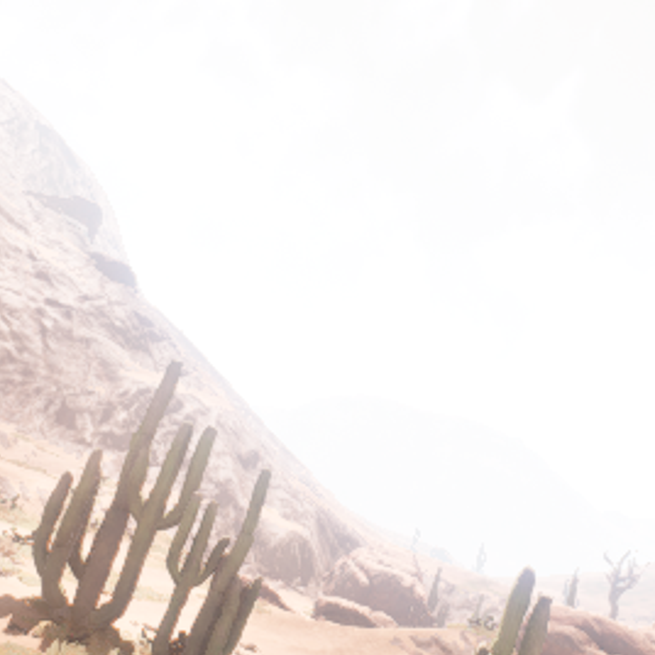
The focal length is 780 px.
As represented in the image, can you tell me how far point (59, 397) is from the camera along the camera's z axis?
46293 millimetres

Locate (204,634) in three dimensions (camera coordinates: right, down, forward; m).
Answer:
(-2.16, 5.40, 14.25)

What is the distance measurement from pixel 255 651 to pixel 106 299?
143ft

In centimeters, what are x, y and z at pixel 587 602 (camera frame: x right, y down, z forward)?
(2481, 2590, 7472)

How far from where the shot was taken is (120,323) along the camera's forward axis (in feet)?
192

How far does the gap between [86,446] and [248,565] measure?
11269 mm

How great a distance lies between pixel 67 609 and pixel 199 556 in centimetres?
342

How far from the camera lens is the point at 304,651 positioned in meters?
22.4

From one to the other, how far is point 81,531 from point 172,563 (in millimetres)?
3628

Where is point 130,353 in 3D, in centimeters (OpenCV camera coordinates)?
(-1390, 170, 5639)

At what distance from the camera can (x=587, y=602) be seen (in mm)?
74722

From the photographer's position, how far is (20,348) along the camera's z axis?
47.6m

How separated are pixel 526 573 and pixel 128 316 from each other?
52.8 meters

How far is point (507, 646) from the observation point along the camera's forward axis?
10298 millimetres

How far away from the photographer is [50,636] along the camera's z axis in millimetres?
13934

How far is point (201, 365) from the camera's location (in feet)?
231

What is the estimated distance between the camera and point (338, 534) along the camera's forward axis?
58872 mm
